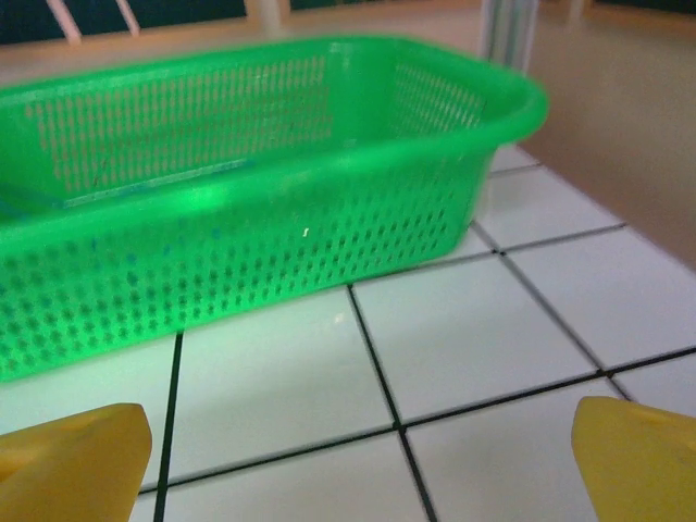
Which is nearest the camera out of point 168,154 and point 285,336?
Point 285,336
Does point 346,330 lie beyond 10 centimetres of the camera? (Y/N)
Y
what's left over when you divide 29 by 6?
5
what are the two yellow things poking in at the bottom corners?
the gripper's fingers
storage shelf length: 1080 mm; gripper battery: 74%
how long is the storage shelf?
the storage shelf is 1080 mm long.
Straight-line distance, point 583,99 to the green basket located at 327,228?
32.1 centimetres
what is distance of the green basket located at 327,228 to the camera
21.0 centimetres
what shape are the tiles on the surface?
square
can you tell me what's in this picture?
a green plastic basket with lots of small holes sits on a white tiled surface with dark grout lines, with two yellow gripper fingertips at the bottom corners.
